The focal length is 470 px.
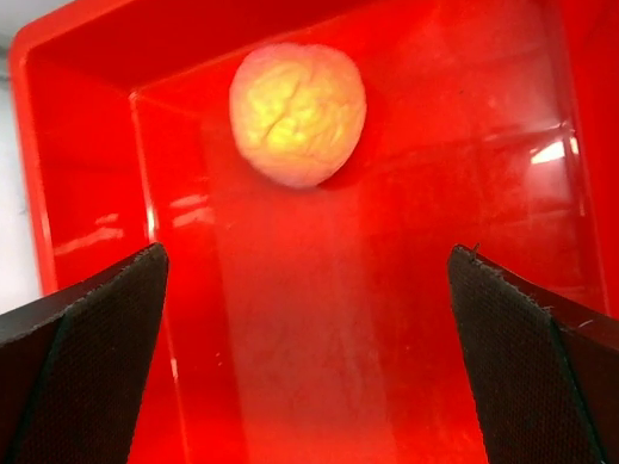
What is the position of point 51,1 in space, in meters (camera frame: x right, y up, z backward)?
(-0.159, 0.142, -0.286)

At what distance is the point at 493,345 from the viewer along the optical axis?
0.117m

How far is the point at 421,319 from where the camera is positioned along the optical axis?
241 millimetres

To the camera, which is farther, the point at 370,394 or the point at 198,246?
the point at 198,246

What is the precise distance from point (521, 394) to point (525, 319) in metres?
0.016

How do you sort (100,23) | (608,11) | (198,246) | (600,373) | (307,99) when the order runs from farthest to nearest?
(198,246), (100,23), (307,99), (608,11), (600,373)

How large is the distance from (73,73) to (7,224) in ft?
0.474

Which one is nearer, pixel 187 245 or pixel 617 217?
pixel 617 217

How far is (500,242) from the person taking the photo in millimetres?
225

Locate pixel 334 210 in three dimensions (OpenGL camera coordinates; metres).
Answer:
(0.014, 0.012, -0.259)

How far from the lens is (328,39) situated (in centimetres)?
25.6

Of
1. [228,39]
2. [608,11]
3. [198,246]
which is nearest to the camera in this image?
[608,11]

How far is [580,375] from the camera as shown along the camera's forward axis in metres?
0.079

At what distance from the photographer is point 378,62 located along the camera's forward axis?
0.807ft

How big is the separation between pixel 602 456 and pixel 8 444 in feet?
0.313

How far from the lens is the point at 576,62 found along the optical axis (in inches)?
7.94

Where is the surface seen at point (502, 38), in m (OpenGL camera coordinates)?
(0.092, 0.092, -0.222)

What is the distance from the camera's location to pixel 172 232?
30.3 cm

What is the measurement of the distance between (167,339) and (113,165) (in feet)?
0.385

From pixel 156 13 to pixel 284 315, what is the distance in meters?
0.173

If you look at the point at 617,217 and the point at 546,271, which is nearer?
the point at 617,217

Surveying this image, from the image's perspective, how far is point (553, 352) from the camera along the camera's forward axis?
0.288ft

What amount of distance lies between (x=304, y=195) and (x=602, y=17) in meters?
0.156
